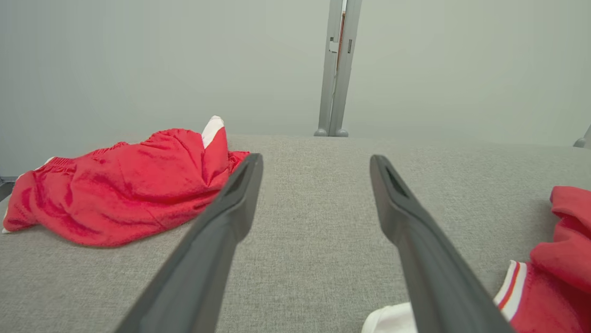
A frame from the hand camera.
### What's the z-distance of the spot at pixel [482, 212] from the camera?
291mm

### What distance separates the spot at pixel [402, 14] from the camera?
618mm

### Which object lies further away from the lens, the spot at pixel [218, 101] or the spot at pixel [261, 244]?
The spot at pixel [218, 101]

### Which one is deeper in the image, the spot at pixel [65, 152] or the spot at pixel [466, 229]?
The spot at pixel [65, 152]

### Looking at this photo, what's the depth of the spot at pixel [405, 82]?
714mm

